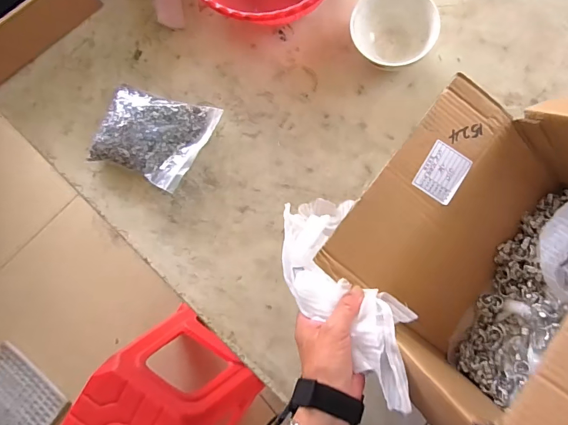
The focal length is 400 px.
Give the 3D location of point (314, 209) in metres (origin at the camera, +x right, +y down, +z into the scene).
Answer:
(0.044, -0.005, 0.530)

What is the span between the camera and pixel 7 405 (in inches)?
58.02

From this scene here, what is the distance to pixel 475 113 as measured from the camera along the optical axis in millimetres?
434

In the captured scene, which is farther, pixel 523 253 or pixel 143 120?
pixel 143 120

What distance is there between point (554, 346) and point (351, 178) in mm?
361

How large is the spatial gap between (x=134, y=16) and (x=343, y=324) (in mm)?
618

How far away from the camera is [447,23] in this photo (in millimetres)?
569

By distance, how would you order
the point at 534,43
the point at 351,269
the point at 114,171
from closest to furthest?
1. the point at 351,269
2. the point at 534,43
3. the point at 114,171

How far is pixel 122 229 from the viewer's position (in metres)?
0.673

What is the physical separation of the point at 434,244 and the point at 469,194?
0.073 metres

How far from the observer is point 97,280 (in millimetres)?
1445

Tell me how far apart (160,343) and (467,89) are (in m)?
1.002

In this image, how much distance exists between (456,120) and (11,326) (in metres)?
1.564

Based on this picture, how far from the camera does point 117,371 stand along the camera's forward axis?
3.181ft

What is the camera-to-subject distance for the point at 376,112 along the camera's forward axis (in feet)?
1.976

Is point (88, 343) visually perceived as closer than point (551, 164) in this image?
No

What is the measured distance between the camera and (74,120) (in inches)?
27.73

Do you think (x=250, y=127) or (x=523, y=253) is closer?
(x=523, y=253)

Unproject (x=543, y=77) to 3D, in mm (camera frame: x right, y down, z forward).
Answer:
(393, -205, 545)

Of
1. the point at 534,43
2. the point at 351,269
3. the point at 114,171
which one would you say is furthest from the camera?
the point at 114,171

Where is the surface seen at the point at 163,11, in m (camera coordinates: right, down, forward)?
(-0.200, -0.344, 0.683)

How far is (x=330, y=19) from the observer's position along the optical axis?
0.621 metres

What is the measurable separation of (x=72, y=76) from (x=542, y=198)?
2.507 feet
